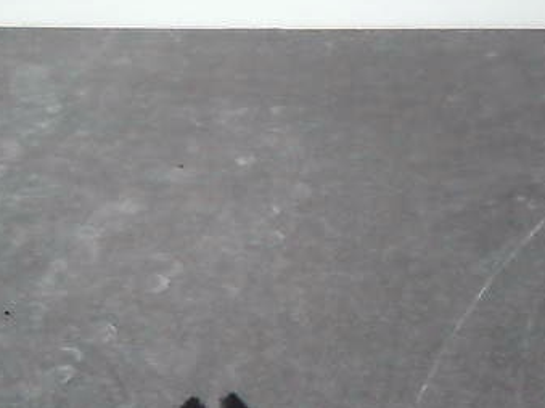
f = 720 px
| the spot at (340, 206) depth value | 42 centimeters |
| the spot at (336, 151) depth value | 48 centimeters |
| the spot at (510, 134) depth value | 50 centimeters |
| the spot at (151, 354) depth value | 31 centimeters |
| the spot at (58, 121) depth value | 52 centimeters |
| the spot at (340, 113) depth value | 54 centimeters |
